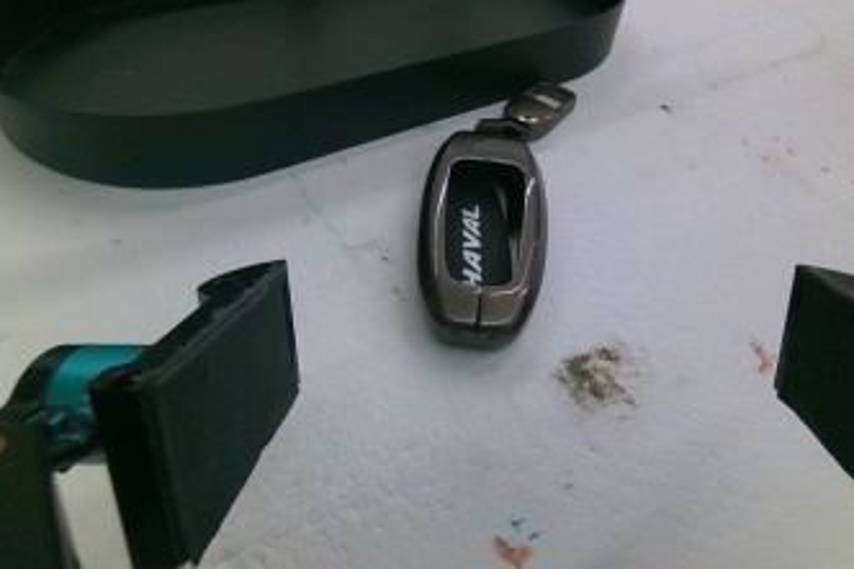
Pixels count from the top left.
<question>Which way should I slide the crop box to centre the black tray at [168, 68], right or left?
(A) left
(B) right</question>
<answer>(A) left</answer>
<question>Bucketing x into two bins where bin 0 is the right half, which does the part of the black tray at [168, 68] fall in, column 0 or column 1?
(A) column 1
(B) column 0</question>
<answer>(A) column 1</answer>
